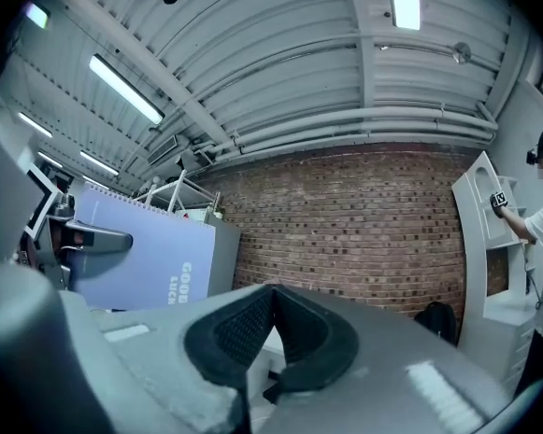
(1) Camera-to-spot at pixel x=162, y=177 range?
Solution: 2.7 m
(2) How far does the camera sit from the spot at pixel x=210, y=156?
Solution: 2.0 m
(3) Please estimate how far the spot at pixel x=401, y=231 lies from the spot at pixel x=386, y=258.
Solution: 0.3 m
(4) Estimate the camera's range to the spot at pixel x=401, y=231.
Solution: 1.0 m
(5) does the spot at pixel x=369, y=255 exceed 2 m in distance from the camera
(yes/no)
Solution: no
(6) Which is nearer to the camera, would you say: the spot at pixel x=272, y=152 or the spot at pixel x=386, y=258?
Solution: the spot at pixel x=386, y=258
(7) Calculate the distance from the spot at pixel x=369, y=255 to the spot at pixel x=272, y=152.
Solution: 1.7 m
(8) what is distance of the spot at pixel x=167, y=155 to the camera
Solution: 2.1 m
